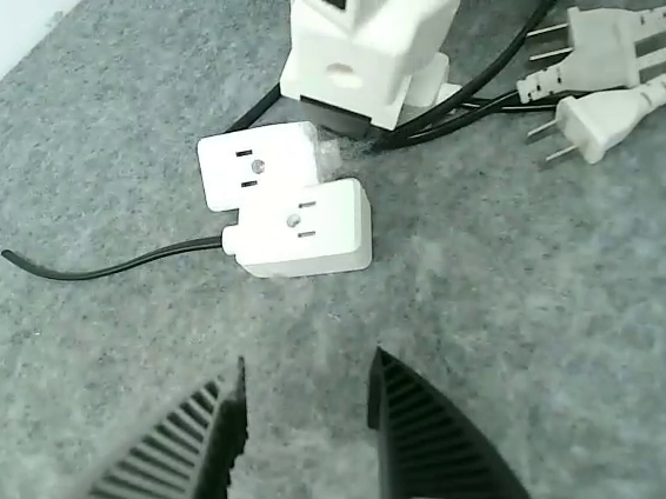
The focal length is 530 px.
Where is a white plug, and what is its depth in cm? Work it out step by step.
Position in the image: (311, 230)
Opposite edges: (223, 239), (369, 222)
Size in pixels = √((369 − 223)² + (239 − 222)²) = 147 px
Actual size ≈ 5.8 cm
Depth = focal length × actual size ÷ size in pixels = 530 × 5.8 ÷ 147 = 20.9 cm
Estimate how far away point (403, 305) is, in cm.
19.1
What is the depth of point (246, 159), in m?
0.21
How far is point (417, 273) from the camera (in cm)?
19.4
